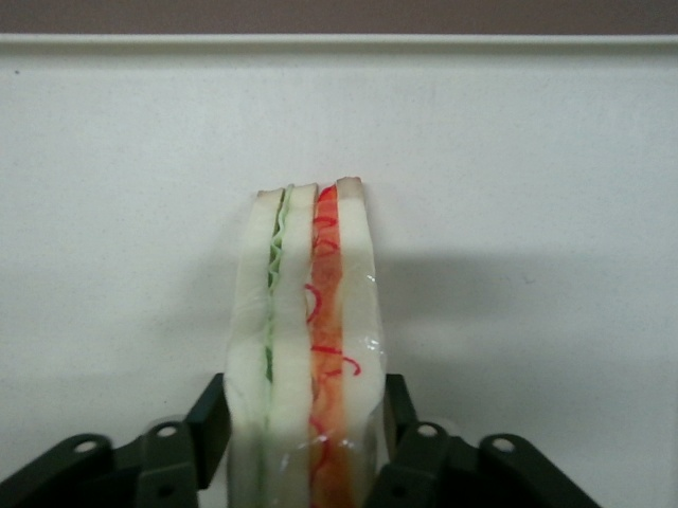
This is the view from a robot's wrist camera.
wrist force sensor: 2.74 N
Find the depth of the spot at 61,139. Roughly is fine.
173 mm
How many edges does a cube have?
Twelve edges
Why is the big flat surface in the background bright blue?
It's whitish, not blue.
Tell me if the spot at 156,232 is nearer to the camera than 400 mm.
yes
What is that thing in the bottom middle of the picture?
A wrapped sandwich
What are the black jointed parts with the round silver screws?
They are the fingers of a gripper.
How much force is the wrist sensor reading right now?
The wrist force sensor is reading 2.74 N.
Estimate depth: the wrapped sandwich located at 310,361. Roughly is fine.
126 mm
